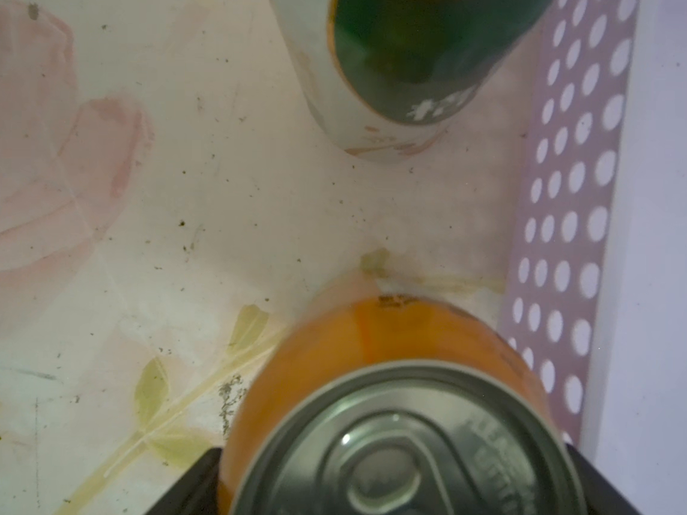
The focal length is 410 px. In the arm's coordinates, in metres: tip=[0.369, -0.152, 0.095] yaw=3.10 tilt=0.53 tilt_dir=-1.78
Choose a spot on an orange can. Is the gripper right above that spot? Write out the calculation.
Orange can: pixel (400, 469)
Spot straight below the gripper: (389, 469)
Gap right in the picture ~ -0.002 m
Gap up in the picture ~ 0.015 m
Picture right, in the arm's axes = (cos(yaw), sin(yaw)) = (cos(3.10), sin(3.10)) = (-0.999, 0.042)
Picture up, in the arm's axes = (-sin(yaw), cos(yaw)) = (-0.042, -0.999)
Move = gap right * picture right + gap up * picture up = -0.002 * (-0.999, 0.042) + 0.015 * (-0.042, -0.999) = (0.001, -0.015) m
Target = tip + move = (0.369, -0.152) + (0.001, -0.015) = (0.370, -0.167) m
Distance to move = sqrt(0.001**2 + (-0.015)**2) = 0.015 m
Lined up (within 0.02 m)? 0.015 < 0.02, so yes
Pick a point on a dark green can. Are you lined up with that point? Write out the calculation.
Dark green can: pixel (400, 33)
Spot straight below the gripper: (389, 469)
Gap right in the picture ~ -0.001 m
Gap up in the picture ~ 0.082 m
Picture right, in the arm's axes = (cos(yaw), sin(yaw)) = (cos(3.10), sin(3.10)) = (-0.999, 0.042)
Picture up, in the arm's axes = (-sin(yaw), cos(yaw)) = (-0.042, -0.999)
Move = gap right * picture right + gap up * picture up = -0.001 * (-0.999, 0.042) + 0.082 * (-0.042, -0.999) = (-0.002, -0.082) m
Target = tip + move = (0.369, -0.152) + (-0.002, -0.082) = (0.367, -0.234) m
Distance to move = sqrt((-0.002)**2 + (-0.082)**2) = 0.082 m
Lined up (within 0.02 m)? 0.082 >= 0.02, so no
